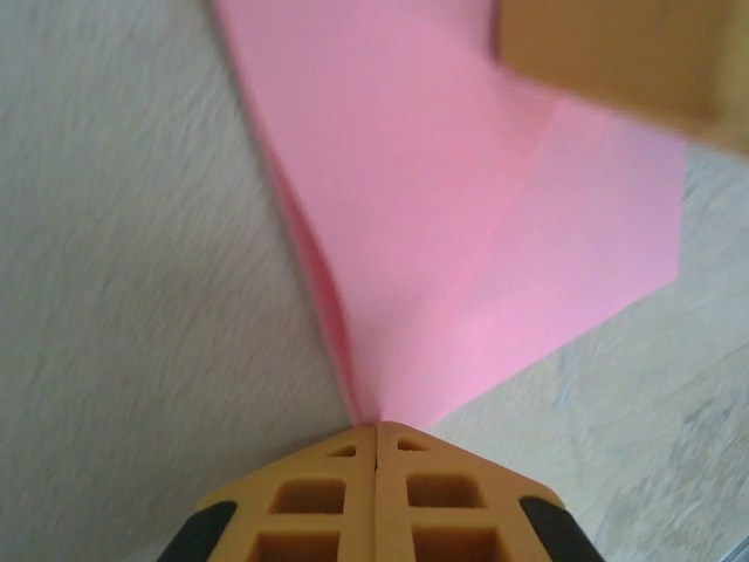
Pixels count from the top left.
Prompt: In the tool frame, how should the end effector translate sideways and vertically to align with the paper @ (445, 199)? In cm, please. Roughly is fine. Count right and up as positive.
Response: 1, 5

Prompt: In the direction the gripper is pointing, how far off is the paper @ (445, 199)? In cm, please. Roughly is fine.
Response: 1

